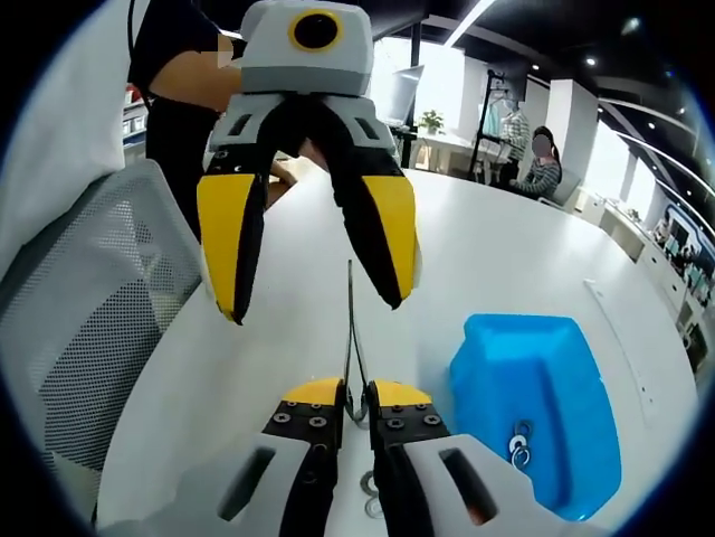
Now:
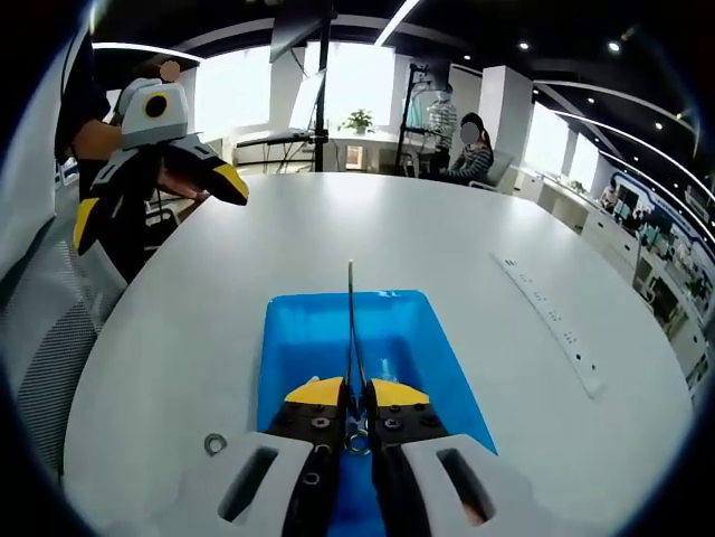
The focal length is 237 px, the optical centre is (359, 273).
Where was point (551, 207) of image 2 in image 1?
[610, 234]
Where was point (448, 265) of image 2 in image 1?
[559, 290]
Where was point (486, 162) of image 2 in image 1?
[555, 179]
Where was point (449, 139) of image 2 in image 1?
[521, 151]
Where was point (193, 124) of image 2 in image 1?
hidden
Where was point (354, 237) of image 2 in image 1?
[479, 248]
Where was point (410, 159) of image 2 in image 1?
[480, 166]
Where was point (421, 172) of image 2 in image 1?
[492, 181]
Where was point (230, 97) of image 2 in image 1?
hidden
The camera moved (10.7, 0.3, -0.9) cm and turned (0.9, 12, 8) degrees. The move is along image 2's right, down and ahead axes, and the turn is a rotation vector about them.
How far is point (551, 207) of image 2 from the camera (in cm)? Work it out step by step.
Same point in image 1: (610, 234)
Lens distortion: too large to triangulate
Depth: about 213.5 cm
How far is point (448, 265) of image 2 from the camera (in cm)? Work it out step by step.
Same point in image 1: (559, 290)
Lens distortion: too large to triangulate
Depth: about 31.5 cm
